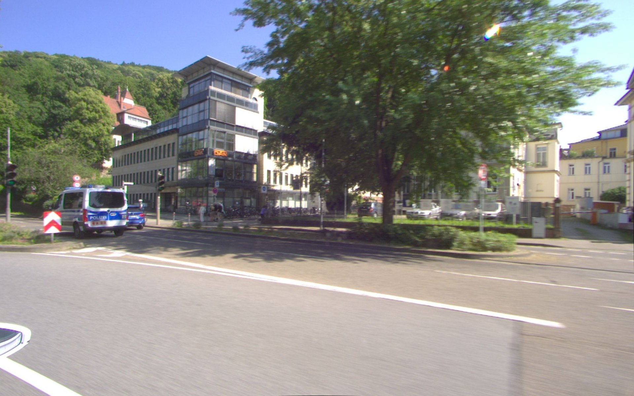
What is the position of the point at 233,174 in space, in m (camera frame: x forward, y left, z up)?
(48.83, 12.69, 4.28)

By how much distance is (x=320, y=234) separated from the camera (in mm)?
17687

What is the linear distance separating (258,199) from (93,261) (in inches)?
1446

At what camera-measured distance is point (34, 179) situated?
3634 cm

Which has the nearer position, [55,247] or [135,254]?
[135,254]

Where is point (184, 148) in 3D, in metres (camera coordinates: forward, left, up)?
(42.50, 17.42, 7.00)

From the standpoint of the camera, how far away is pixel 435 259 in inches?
413

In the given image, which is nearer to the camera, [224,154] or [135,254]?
[135,254]

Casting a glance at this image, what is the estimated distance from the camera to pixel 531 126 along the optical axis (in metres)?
10.9

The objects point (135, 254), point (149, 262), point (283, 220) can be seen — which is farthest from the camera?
point (283, 220)

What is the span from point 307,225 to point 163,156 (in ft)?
105

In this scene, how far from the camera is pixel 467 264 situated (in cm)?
958

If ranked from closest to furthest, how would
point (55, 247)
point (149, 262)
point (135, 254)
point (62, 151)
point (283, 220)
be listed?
point (149, 262)
point (135, 254)
point (55, 247)
point (283, 220)
point (62, 151)

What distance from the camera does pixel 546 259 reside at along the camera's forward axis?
10.8 metres

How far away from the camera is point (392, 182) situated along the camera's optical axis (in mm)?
14418

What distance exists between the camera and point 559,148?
149ft

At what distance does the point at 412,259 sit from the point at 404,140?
14.0 feet

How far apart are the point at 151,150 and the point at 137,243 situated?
139ft

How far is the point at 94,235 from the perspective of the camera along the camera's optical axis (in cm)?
1652

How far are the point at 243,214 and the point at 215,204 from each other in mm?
4620

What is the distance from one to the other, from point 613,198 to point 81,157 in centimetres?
6519

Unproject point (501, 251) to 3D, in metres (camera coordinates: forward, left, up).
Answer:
(11.26, -6.39, -1.60)

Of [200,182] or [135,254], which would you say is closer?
[135,254]
